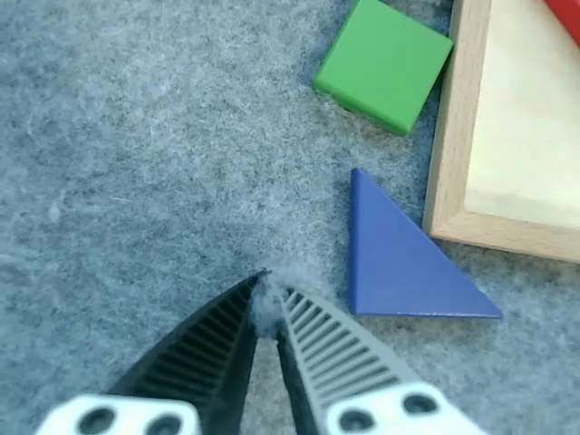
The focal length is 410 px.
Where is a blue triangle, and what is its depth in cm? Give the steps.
Location: (401, 274)
Opposite edges: (355, 313), (430, 240)
Apparent span = √((430 - 355)² + (313 - 240)²) = 105 px
Physical span ≈ 3.2 cm
Distance = focal length × physical span / apparent span = 410 × 3.2 / 105 = 12.5 cm
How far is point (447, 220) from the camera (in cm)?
12.8
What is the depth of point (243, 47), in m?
0.140
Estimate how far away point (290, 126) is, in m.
0.138
